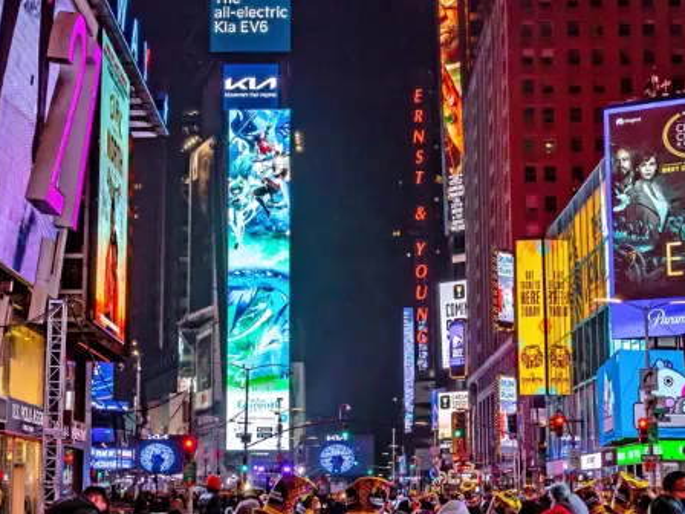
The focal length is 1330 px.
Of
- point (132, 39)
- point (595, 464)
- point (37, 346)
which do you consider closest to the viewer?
point (37, 346)

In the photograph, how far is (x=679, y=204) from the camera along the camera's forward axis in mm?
57957

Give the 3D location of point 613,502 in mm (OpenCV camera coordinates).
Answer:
(2770, 2506, 13486)

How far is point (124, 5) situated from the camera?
59.3 m

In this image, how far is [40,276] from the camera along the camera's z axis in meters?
46.6

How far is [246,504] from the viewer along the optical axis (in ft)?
41.4

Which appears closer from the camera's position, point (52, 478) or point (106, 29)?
point (52, 478)

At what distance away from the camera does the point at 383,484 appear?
45.3 ft

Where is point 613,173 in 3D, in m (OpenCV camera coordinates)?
(12.35, -3.79, 60.25)

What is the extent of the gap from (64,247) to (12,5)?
12.8 metres

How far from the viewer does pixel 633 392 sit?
224 feet

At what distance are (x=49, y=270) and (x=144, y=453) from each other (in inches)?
503

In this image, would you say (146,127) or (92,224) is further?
(146,127)

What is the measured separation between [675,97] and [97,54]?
25.9 meters

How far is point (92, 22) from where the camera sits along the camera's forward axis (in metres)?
53.6

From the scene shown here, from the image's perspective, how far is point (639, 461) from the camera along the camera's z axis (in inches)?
2519

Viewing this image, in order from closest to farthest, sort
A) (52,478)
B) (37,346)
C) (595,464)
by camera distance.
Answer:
(52,478), (37,346), (595,464)

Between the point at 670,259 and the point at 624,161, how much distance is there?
5.09 meters

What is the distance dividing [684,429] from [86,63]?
113 ft

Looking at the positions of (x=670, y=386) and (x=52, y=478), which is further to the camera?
(x=670, y=386)

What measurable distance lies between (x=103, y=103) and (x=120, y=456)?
21.9 m

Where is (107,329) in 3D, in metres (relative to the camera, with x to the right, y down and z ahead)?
(-9.63, 2.98, 55.05)

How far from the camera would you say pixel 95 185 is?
177 feet
